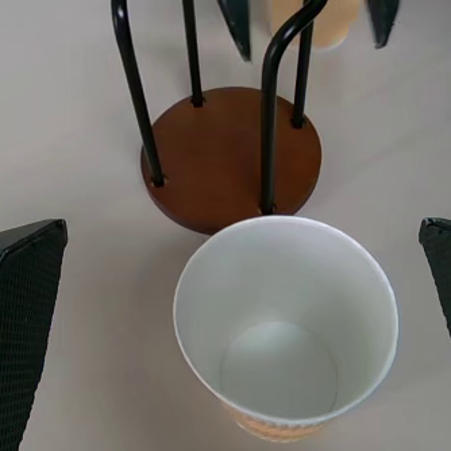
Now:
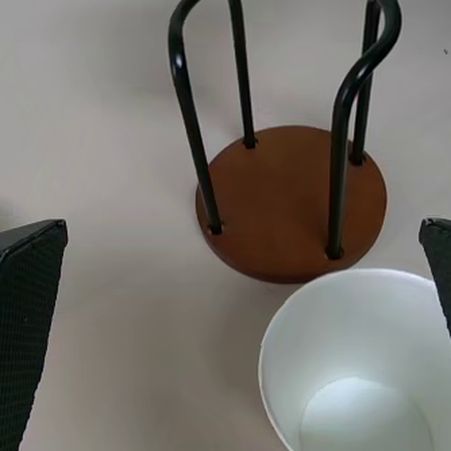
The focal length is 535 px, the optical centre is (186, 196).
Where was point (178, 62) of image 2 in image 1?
[120, 14]
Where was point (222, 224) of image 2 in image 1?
[164, 177]
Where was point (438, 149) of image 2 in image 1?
[374, 117]
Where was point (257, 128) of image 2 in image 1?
[204, 88]
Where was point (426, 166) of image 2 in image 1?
[361, 133]
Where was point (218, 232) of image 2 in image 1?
[160, 185]
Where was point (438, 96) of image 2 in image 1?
[379, 67]
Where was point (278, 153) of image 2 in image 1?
[223, 112]
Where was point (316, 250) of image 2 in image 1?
[251, 205]
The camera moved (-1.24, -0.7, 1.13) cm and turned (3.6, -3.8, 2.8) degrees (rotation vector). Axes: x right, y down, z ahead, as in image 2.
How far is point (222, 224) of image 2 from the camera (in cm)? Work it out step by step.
Same point in image 1: (164, 177)
Lens distortion: small
With the camera's turn undone = (164, 177) rotated by (-3.6, 3.8, -2.8) degrees = (199, 211)
Shift in x = 199 - 222 = -23 px
Pixels from centre = 199 - 186 = 13 px
Depth = (focal length · move right - pixels from centre · move ahead) / shift = (535 · (-1.24) - 13 · 1.13) / (-23) = (-663.4 - 14.69) / (-23) = -678.09 / (-23) = 29.5 cm
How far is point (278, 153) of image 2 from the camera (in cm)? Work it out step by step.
Same point in image 1: (223, 112)
Lens distortion: small
With the camera's turn undone = (223, 112) rotated by (-3.6, 3.8, -2.8) degrees = (255, 143)
Shift in x = 255 - 278 = -23 px
Pixels from centre = 255 - 186 = 69 px
Depth = (focal length · move right - pixels from centre · move ahead) / shift = (535 · (-1.24) - 69 · 1.13) / (-23) = (-663.4 - 77.97) / (-23) = -741.37 / (-23) = 32.2 cm
